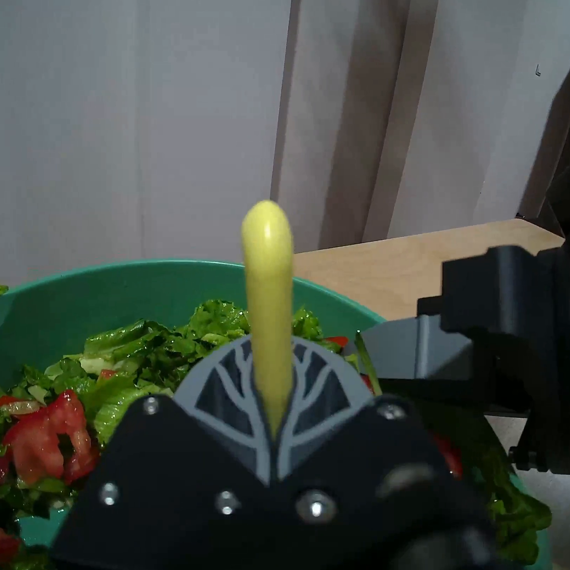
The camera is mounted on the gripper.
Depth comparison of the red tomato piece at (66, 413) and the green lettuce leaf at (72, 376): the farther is the green lettuce leaf.
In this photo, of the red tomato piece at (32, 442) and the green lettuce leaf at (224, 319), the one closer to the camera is the red tomato piece.
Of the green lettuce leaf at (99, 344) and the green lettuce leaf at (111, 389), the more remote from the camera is the green lettuce leaf at (99, 344).
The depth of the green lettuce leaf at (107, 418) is 14.1 centimetres.
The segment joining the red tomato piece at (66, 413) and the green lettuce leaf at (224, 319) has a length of 9.2 centimetres.
